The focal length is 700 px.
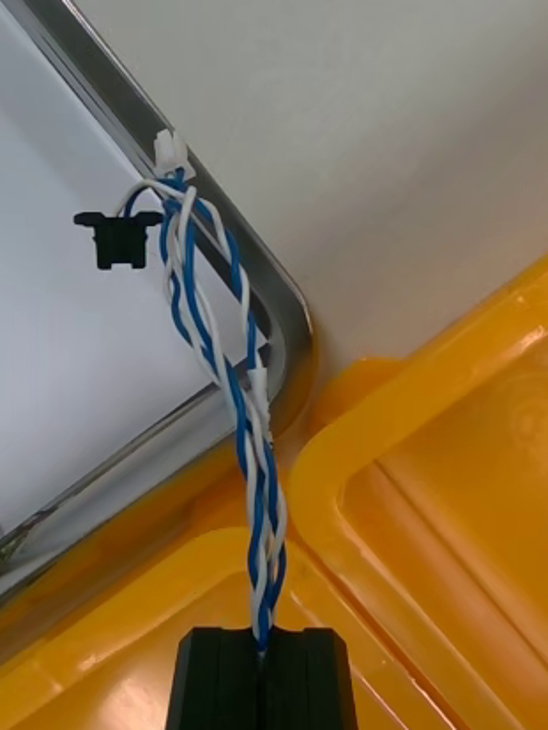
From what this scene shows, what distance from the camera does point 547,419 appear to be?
26.7 centimetres

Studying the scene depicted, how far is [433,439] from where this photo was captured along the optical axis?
0.27m

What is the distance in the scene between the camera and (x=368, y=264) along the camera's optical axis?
256 mm

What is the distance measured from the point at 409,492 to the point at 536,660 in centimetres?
9.2

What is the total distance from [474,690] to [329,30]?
0.726 ft

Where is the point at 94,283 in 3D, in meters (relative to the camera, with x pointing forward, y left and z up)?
(0.260, 0.067, 0.031)

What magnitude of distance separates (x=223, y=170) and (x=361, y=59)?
0.06 m

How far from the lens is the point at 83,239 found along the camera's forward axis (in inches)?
10.05

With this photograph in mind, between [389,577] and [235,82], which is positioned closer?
[389,577]

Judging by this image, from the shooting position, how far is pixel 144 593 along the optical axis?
222mm

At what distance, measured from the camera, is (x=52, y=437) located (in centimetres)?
28.0

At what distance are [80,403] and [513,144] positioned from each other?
188mm

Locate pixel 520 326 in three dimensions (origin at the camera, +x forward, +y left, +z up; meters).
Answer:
(0.192, -0.068, 0.011)

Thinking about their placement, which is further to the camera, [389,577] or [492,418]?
[492,418]

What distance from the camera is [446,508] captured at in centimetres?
28.0

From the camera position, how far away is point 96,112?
0.784ft

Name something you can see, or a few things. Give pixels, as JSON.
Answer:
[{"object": "black plug", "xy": [119, 241]}]

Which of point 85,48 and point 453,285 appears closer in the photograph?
point 85,48
